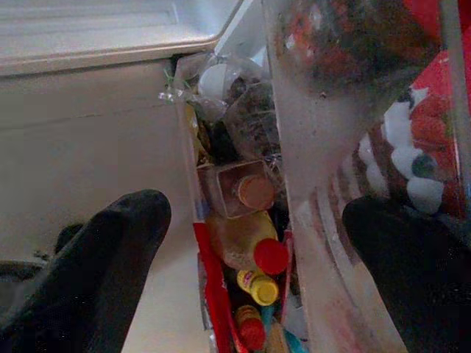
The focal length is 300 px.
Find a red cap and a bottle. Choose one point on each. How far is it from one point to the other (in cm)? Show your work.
Red cap: at (251, 330), depth ≈ 35.4 cm
Bottle: at (252, 281), depth ≈ 36.1 cm
Gap across the image ≈ 5.6 cm
Depth gap = 36.1 - 35.4 = 0.7 cm
Total distance = √(gap across the image² + depth gap²) = √(5.6² + 0.7²) = 5.6 cm
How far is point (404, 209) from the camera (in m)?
0.077
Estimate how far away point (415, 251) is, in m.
0.068
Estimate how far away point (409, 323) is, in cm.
7.0
